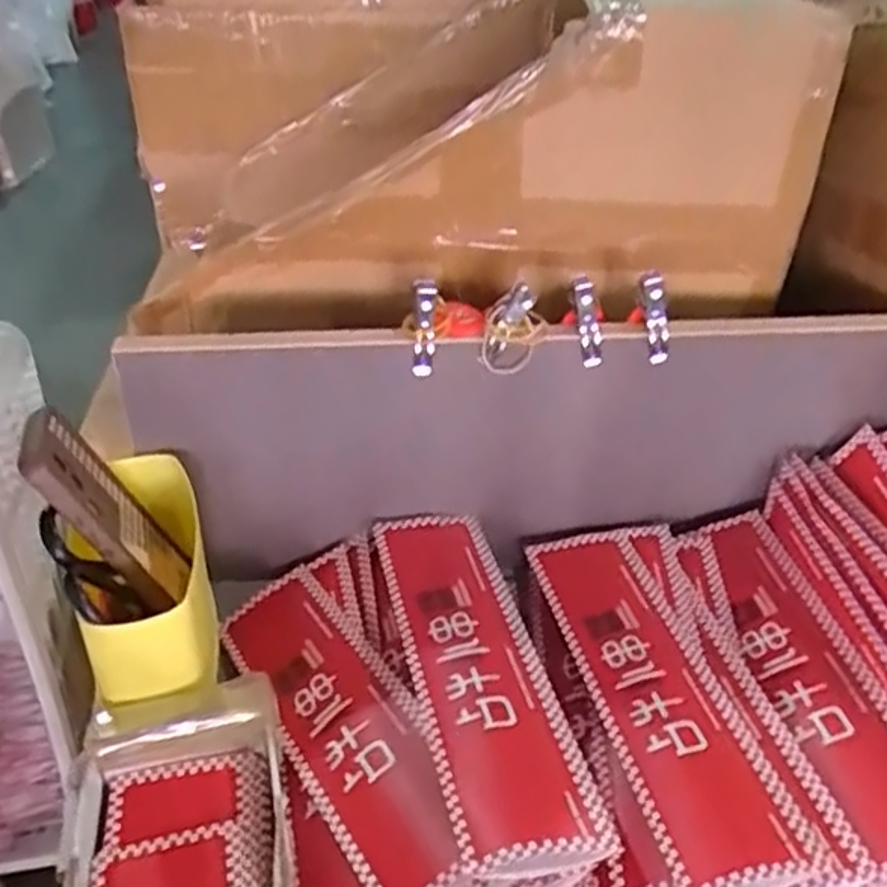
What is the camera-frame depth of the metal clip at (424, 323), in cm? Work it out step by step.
Edges: (427, 280), (424, 378)
Real span across the view ≈ 6.2 cm
Span in pixels = √((427 − 424)² + (378 − 280)²) = 98 px
Focal length ≈ 870 px
Distance from the camera = focal length × real span / span in pixels = 870 × 6.2 / 98 = 55.0 cm
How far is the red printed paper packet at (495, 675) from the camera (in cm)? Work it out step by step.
Edges: (443, 516), (547, 875)
Real span across the view ≈ 22.0 cm
Span in pixels = √((547 − 443)² + (875 − 516)²) = 374 px
Distance from the camera = focal length × real span / span in pixels = 870 × 22.0 / 374 = 51.2 cm
